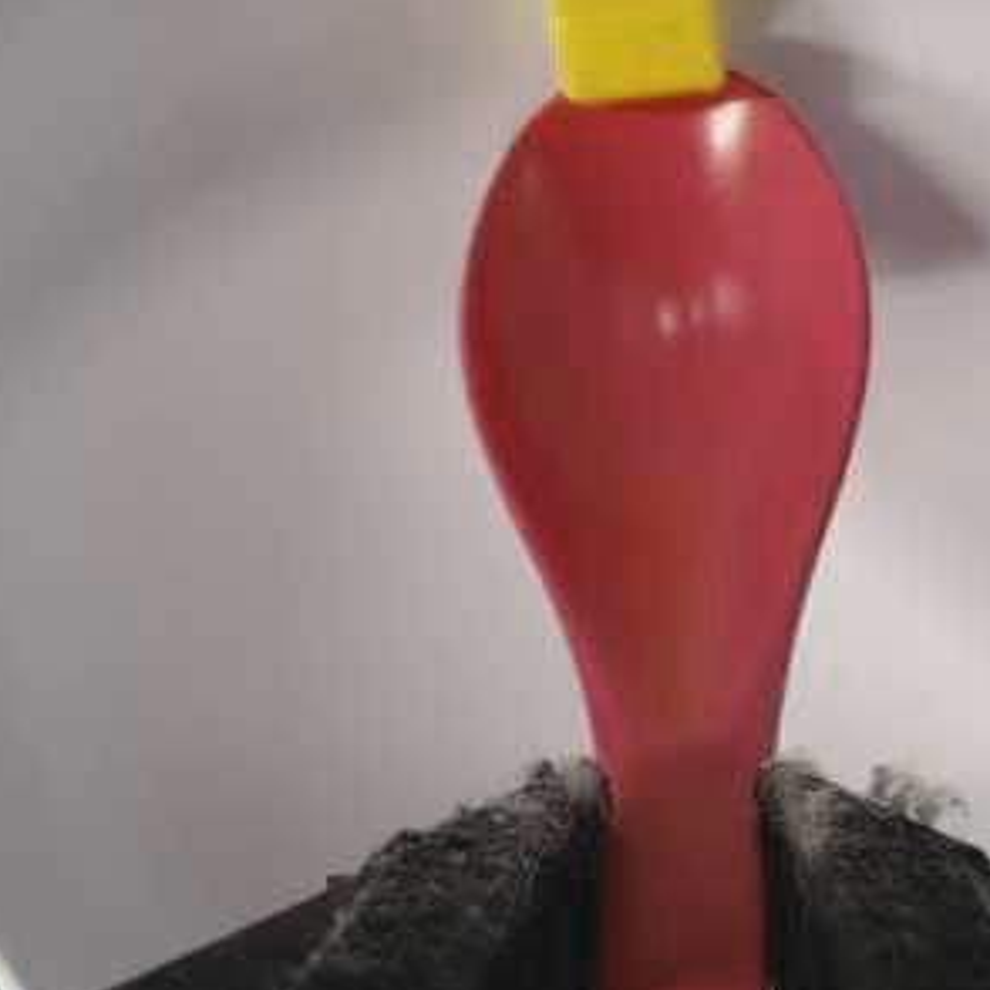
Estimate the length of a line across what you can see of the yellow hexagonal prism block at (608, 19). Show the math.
Physical size ≈ 1.4 cm
Endpoints: (550, 24), (718, 12)
Size in pixels = √((718 − 550)² + (24 − 12)²) = 168 px
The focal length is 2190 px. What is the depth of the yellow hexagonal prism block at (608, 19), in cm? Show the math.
Depth = focal length × physical size / size in pixels = 2190 × 1.4 / 168 = 18.2 cm
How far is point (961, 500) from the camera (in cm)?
22.2
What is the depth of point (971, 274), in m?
0.214
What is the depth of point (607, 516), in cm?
17.3
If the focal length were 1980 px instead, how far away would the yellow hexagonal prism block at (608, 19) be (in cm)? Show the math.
Depth = focal length × physical size / size in pixels = 1980 × 1.4 / 168 = 16.5 cm
